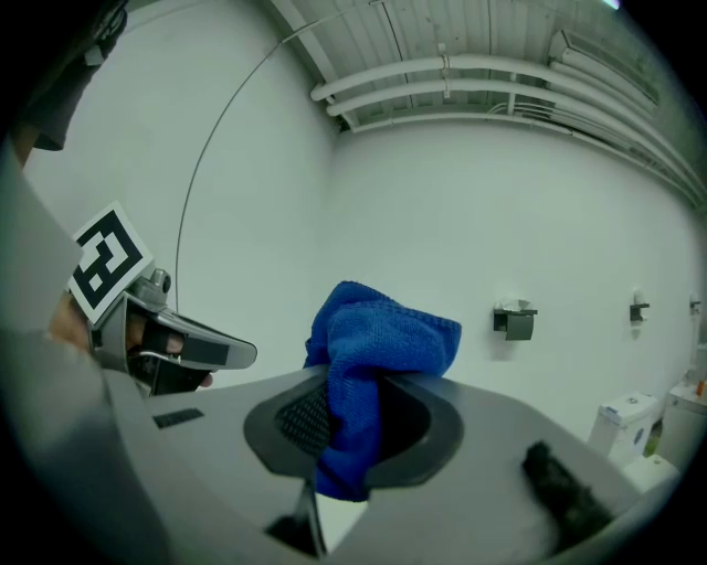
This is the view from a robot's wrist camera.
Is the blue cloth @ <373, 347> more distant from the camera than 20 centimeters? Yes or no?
No

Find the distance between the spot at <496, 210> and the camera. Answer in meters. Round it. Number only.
0.71

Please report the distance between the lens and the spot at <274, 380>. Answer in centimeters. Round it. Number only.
7

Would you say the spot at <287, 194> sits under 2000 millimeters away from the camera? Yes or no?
Yes

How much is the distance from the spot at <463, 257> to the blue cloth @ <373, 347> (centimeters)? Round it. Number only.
86

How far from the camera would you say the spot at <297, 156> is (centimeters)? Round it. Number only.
87

